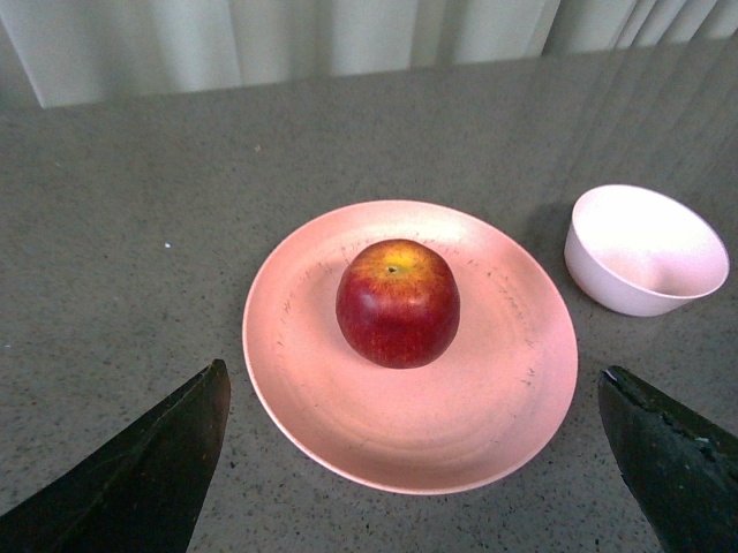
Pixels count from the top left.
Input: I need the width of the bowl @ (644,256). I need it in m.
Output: My estimate is 0.116 m.
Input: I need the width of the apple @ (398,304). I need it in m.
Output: My estimate is 0.076 m.
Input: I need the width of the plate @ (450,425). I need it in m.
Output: My estimate is 0.215 m.
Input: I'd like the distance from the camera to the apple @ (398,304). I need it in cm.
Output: 26.5 cm, roughly.
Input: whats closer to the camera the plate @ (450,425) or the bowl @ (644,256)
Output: That's the plate.
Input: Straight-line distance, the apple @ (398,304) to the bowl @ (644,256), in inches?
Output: Approximately 10.2 in.
